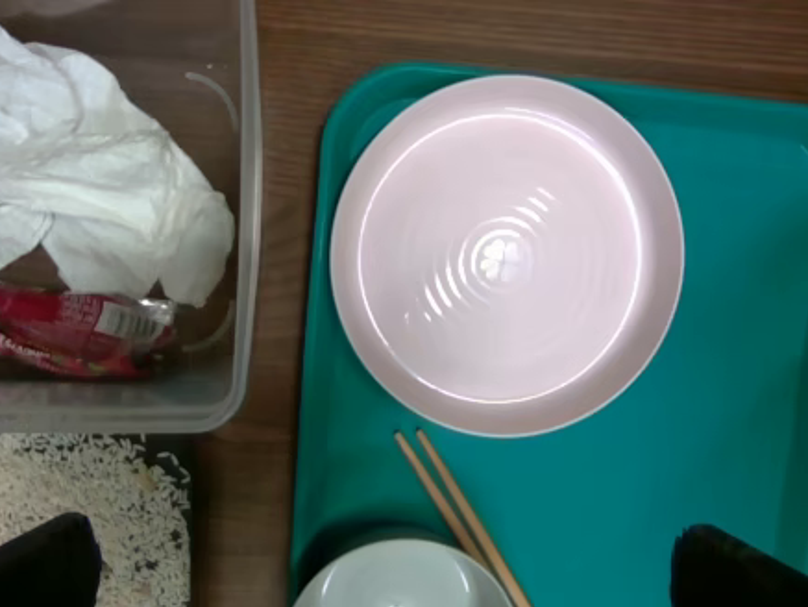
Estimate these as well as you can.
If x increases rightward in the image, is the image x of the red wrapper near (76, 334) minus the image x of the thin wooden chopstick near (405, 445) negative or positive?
Negative.

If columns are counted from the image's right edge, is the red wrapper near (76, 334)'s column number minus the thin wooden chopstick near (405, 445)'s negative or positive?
Positive.

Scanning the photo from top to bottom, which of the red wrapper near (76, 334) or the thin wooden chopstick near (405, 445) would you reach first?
The red wrapper.

